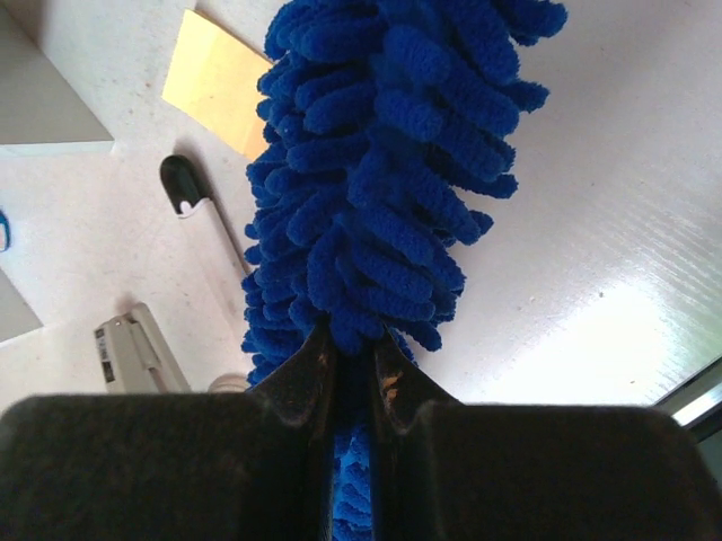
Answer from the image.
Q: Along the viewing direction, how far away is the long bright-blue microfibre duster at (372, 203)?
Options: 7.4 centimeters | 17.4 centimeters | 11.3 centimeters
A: 11.3 centimeters
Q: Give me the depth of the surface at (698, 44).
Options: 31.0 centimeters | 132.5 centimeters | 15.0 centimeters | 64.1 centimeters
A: 15.0 centimeters
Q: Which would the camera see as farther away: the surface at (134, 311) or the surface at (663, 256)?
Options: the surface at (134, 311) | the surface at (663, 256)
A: the surface at (134, 311)
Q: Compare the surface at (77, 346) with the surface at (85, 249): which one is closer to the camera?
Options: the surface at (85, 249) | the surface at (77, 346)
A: the surface at (85, 249)
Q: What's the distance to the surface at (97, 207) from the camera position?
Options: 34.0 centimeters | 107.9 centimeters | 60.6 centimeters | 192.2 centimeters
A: 34.0 centimeters
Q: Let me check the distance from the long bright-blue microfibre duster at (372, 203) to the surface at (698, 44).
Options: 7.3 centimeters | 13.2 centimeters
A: 13.2 centimeters
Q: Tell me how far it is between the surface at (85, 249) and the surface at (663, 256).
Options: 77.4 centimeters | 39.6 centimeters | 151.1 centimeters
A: 39.6 centimeters
